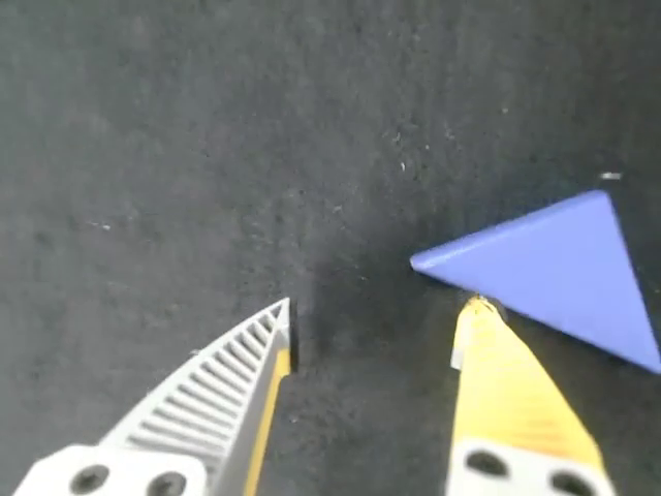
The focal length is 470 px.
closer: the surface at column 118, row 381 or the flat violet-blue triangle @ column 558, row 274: the flat violet-blue triangle @ column 558, row 274
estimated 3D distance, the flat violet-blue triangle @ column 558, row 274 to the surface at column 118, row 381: 12.8 cm
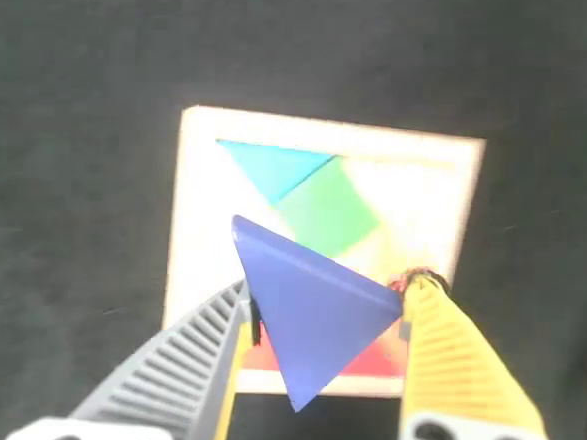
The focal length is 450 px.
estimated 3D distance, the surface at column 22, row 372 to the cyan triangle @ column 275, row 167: 14.2 cm
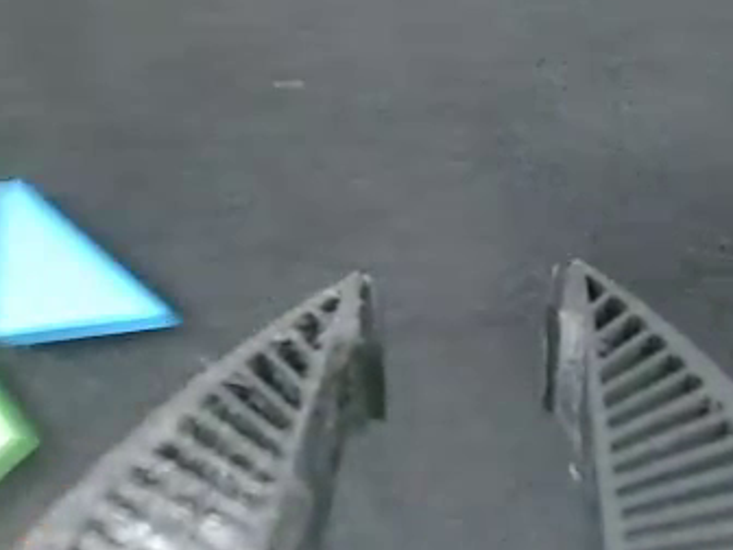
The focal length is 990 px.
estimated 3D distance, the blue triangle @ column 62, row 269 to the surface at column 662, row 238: 11.8 cm
